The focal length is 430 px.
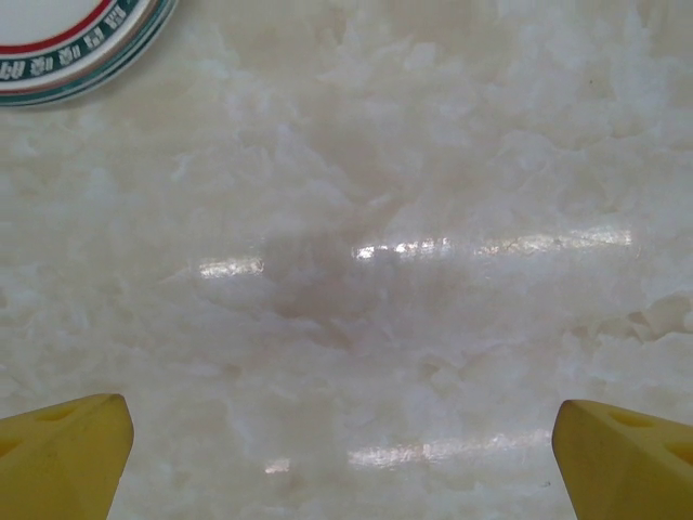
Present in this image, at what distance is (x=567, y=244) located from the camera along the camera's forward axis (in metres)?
0.257

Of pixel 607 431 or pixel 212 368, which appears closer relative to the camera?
pixel 607 431

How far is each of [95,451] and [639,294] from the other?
294 millimetres

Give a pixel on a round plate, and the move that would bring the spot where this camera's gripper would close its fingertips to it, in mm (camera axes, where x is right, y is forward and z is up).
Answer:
[65, 43], offset (-141, 122, 147)

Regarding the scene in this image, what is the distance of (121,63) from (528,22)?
225 millimetres

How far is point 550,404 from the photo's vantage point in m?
0.267

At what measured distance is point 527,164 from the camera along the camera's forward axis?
0.251 meters

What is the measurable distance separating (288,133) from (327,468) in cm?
20.7

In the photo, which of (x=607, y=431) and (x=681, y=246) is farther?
(x=681, y=246)

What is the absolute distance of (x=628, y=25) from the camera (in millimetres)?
244

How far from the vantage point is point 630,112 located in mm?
249

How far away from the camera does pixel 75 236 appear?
251mm

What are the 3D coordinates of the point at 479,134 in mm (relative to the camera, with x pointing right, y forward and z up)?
(82, 249, 75)

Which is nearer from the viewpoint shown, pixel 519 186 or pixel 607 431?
pixel 607 431

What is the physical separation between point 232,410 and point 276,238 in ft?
0.360

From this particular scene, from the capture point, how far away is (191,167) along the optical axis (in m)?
0.248

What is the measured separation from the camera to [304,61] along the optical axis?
24.3 centimetres

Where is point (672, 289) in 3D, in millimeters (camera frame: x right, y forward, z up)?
(207, 261, -16)
